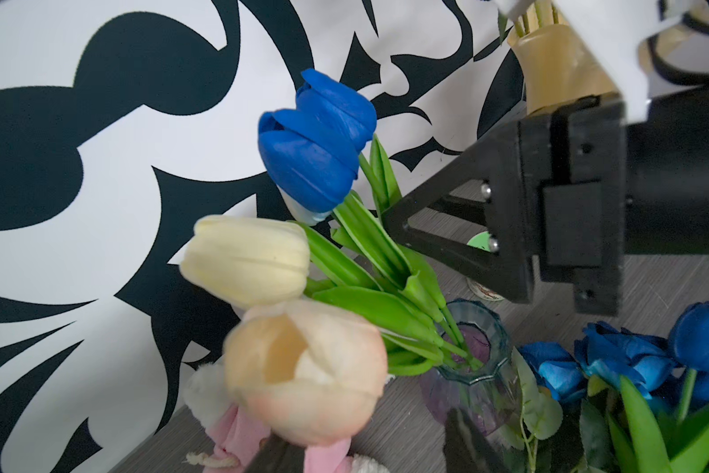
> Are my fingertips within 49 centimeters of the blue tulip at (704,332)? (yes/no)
Yes
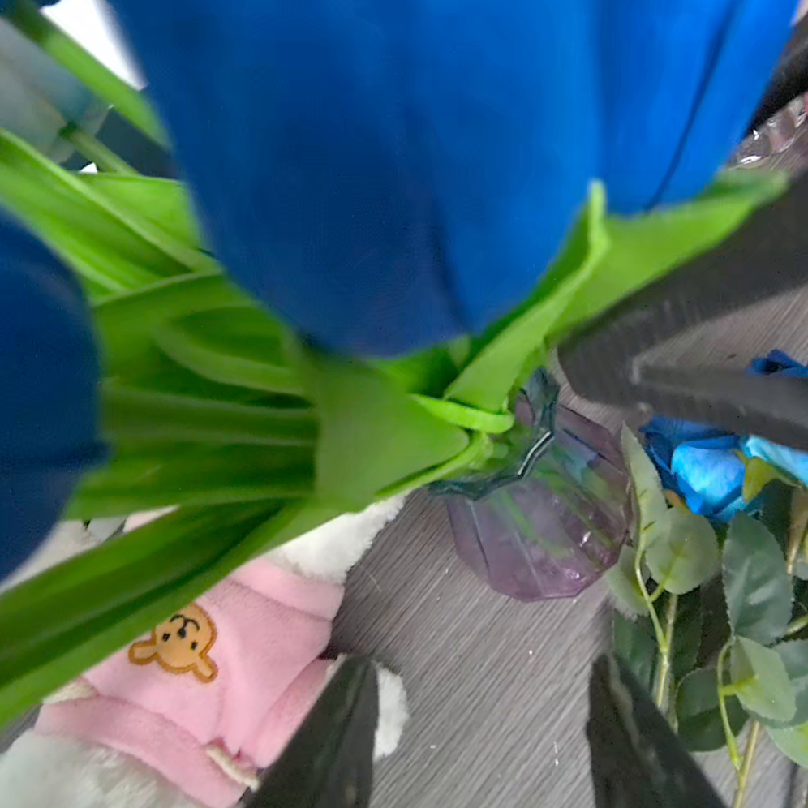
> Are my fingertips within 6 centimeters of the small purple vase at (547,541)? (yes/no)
No
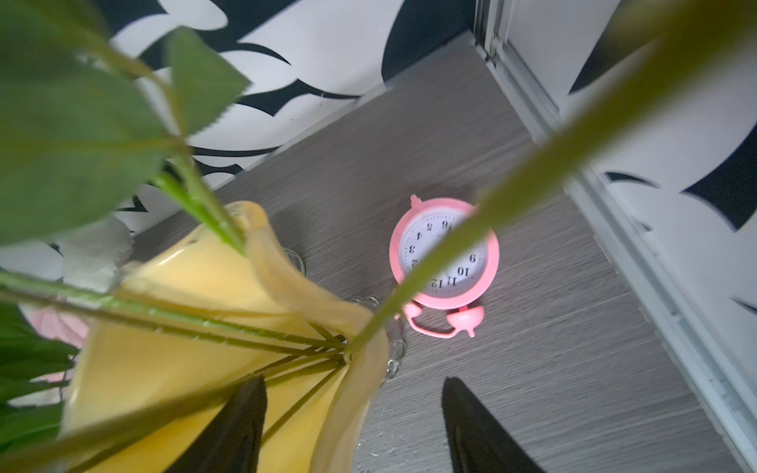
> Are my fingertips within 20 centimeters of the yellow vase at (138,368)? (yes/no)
Yes
